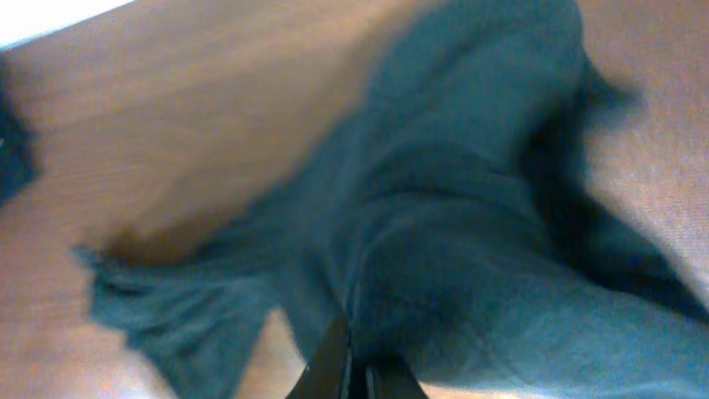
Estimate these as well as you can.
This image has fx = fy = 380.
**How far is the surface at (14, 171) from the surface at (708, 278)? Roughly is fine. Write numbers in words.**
eight hundred millimetres

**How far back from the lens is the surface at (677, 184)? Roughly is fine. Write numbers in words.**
two hundred ninety-six millimetres

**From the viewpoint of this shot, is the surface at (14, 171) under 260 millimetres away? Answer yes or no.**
no

